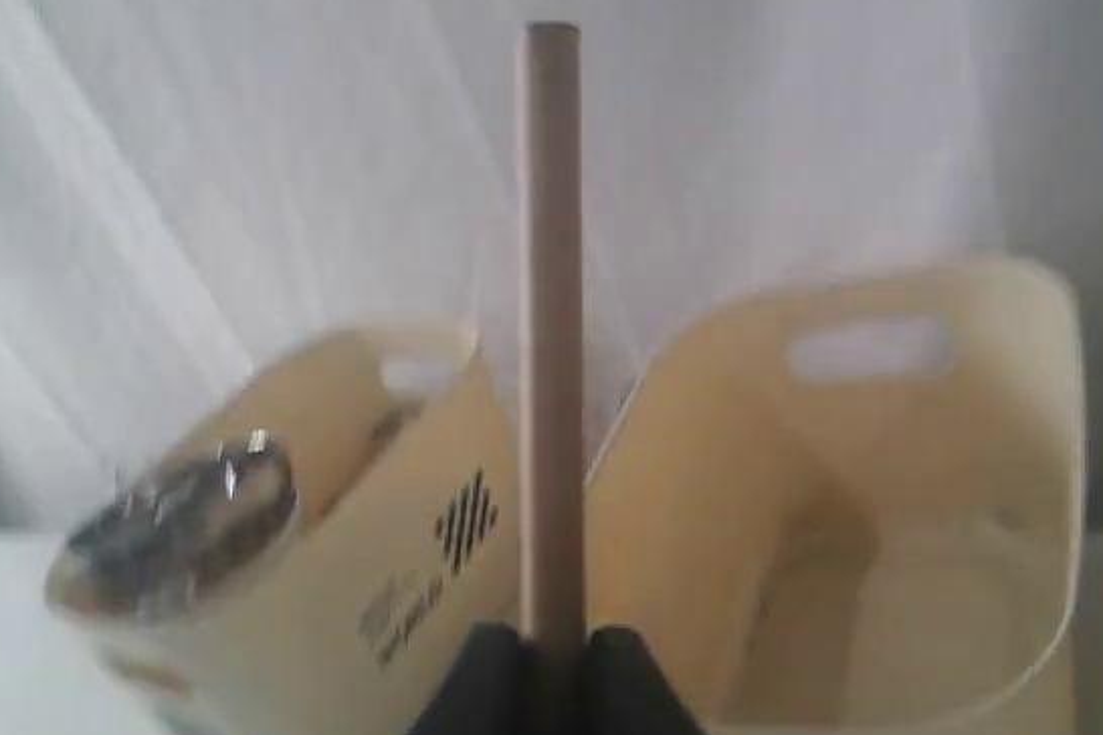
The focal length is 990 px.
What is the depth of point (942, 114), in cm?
45.9
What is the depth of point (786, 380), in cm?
49.9
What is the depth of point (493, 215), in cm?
58.8
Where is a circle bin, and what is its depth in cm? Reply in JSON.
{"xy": [291, 679], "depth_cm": 44.7}
